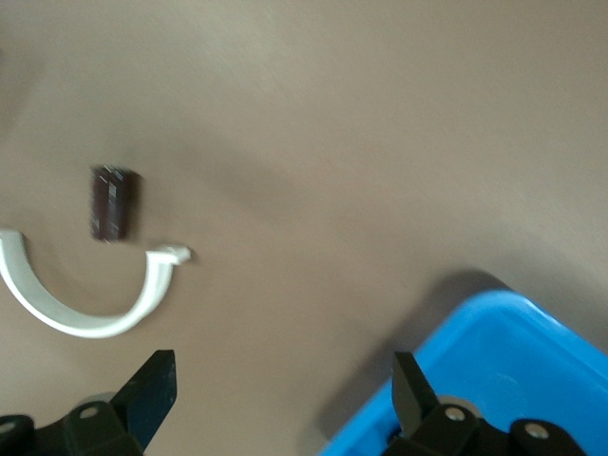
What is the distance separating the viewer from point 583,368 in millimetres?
305

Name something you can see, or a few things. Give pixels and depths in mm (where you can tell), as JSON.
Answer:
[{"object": "dark brown cylinder", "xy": [111, 204], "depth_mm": 308}, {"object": "white half-ring", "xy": [85, 318]}]

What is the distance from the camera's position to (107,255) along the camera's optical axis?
0.35m

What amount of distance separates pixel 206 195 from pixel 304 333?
0.15 m

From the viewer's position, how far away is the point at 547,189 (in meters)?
0.28

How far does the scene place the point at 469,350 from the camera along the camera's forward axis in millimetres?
317

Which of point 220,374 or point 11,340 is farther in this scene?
point 11,340

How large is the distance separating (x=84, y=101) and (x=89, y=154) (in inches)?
1.77

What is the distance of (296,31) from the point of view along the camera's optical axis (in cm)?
28.0

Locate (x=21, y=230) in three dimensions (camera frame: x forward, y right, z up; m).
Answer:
(0.352, -0.276, 0.002)

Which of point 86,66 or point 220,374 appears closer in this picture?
point 86,66

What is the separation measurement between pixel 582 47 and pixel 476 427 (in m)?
0.28

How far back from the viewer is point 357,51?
0.909 feet

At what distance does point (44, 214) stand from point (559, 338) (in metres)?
0.46

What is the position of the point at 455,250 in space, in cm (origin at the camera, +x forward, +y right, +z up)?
(30.2, 12.2, -1.5)

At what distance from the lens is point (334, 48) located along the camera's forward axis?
27.9cm

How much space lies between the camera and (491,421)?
0.33 m
